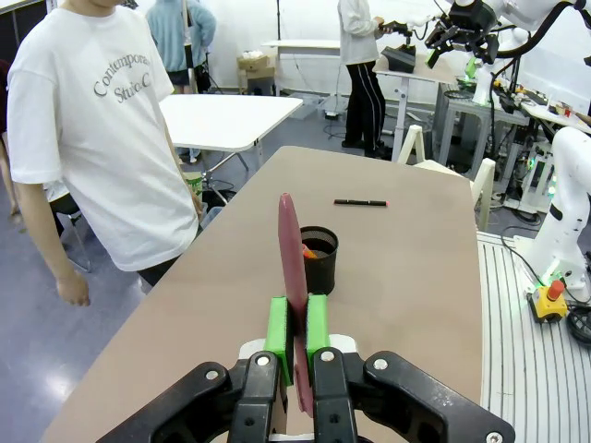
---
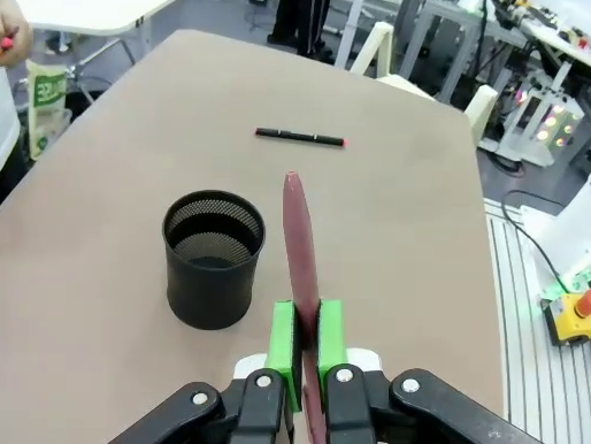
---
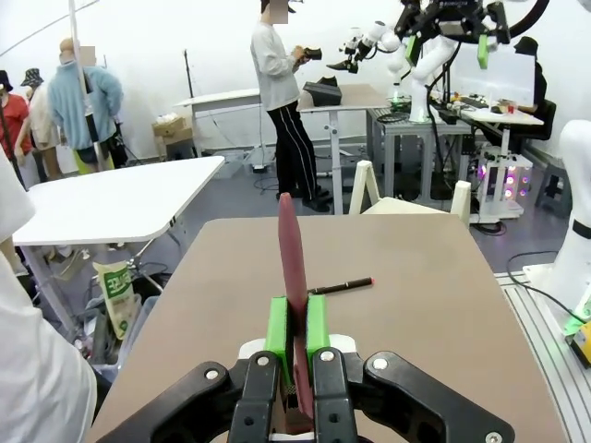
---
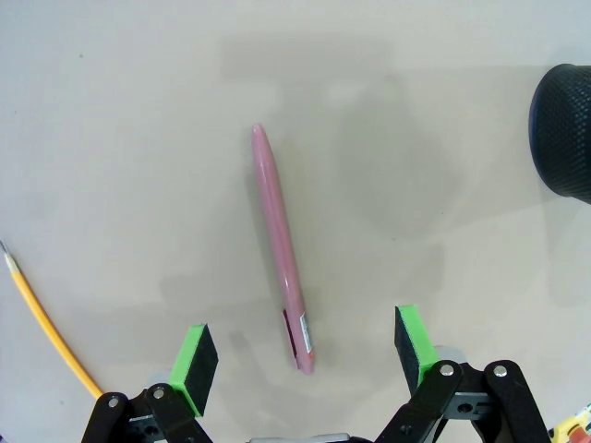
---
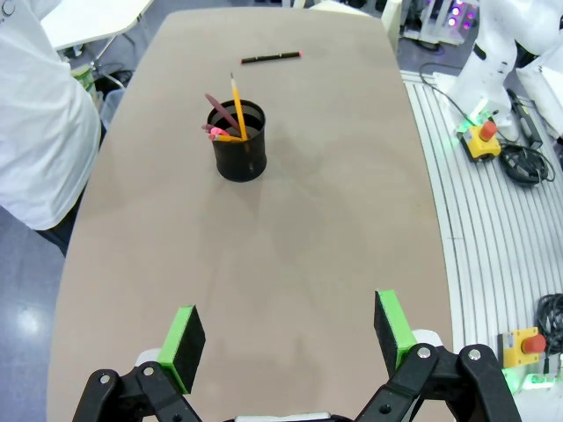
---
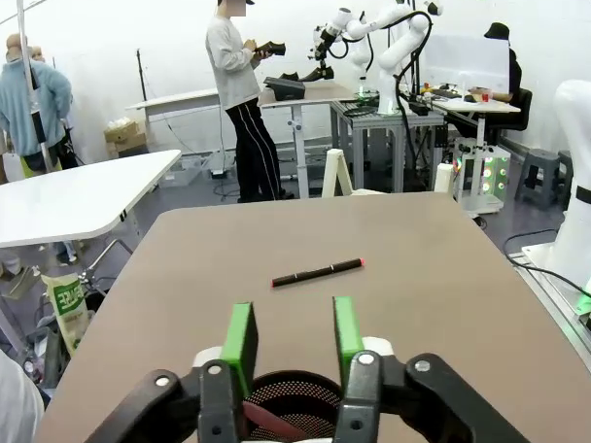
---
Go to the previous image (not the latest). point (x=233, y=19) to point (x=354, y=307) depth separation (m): 0.30
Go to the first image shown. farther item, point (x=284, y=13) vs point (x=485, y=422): point (x=284, y=13)
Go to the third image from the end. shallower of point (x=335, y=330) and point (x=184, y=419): point (x=184, y=419)
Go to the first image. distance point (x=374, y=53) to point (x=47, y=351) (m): 3.01
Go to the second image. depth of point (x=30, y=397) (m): 0.29
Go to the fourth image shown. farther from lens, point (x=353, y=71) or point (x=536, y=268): point (x=536, y=268)
